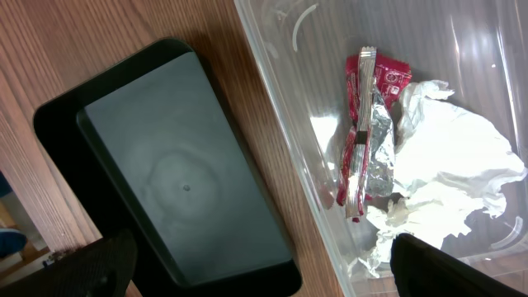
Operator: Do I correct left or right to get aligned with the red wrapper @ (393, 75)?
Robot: Going by the photo, right.
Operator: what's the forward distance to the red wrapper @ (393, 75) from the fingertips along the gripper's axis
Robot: Approximately 5 inches.
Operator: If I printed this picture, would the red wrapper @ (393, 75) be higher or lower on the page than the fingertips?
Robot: In the picture, the red wrapper @ (393, 75) appears higher than the fingertips.
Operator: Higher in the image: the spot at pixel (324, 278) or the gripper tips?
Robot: The gripper tips are higher in the image.
